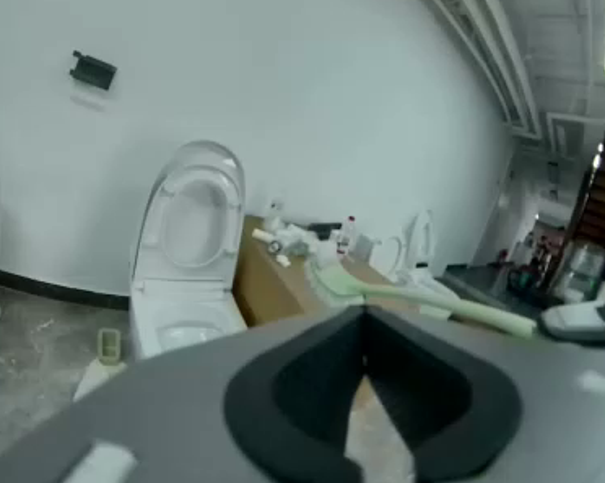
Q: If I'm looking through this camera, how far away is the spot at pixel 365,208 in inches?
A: 69.5 inches
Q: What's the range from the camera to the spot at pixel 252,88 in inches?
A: 41.7 inches
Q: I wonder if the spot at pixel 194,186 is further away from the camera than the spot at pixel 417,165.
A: no
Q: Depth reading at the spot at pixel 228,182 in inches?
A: 36.6 inches
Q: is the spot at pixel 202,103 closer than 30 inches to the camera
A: no
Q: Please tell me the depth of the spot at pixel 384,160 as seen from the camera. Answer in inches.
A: 65.4 inches
